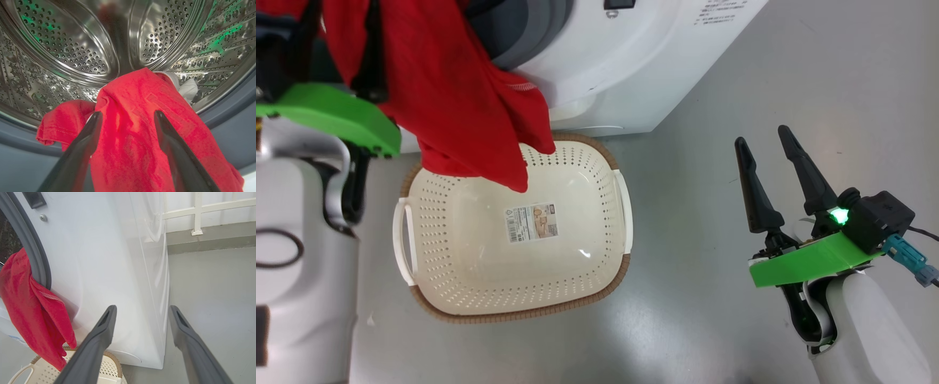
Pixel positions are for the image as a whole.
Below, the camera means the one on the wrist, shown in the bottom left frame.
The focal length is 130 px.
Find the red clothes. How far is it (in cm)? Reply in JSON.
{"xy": [34, 312], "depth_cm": 24.5}
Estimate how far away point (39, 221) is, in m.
0.156
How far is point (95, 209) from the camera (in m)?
0.117
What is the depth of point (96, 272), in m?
0.170
